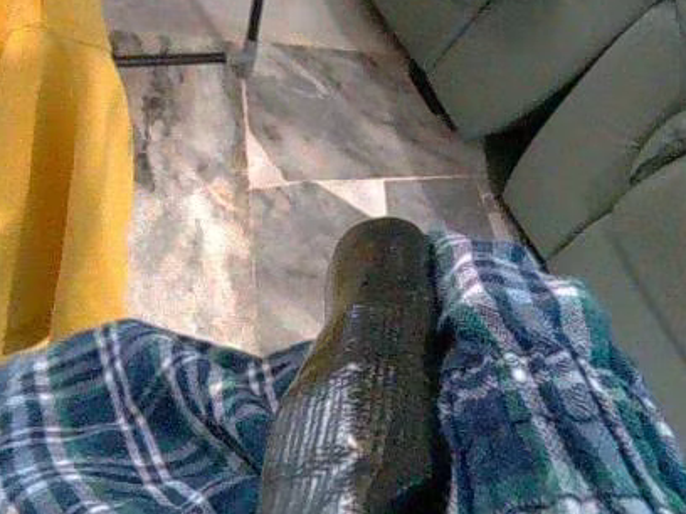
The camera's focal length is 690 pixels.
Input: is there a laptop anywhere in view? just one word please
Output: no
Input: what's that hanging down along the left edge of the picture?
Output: it's a piece of yellow fabric.
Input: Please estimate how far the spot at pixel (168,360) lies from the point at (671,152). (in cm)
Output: 101.2
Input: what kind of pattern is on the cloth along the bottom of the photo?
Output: a plaid check pattern
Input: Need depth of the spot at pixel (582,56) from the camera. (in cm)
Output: 104.0
